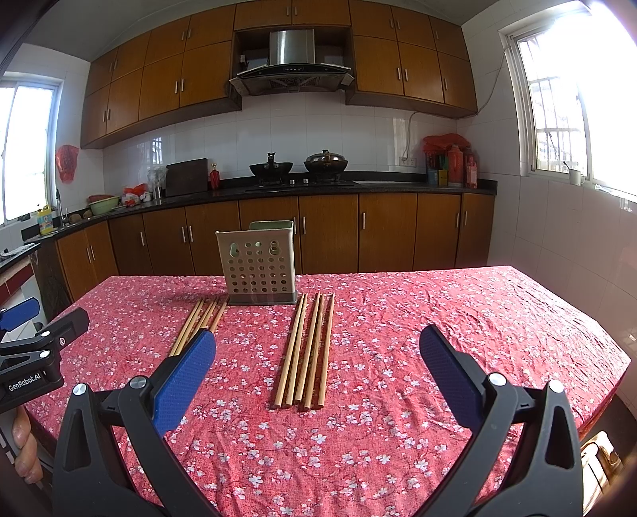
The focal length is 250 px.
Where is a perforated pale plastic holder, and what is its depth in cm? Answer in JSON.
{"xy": [257, 257], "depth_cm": 40.9}
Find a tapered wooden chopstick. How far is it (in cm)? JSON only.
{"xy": [328, 329], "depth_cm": 36.4}
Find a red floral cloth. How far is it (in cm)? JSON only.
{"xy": [385, 438], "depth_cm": 18.4}
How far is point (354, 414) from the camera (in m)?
0.218
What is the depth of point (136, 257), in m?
1.496
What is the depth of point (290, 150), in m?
1.882
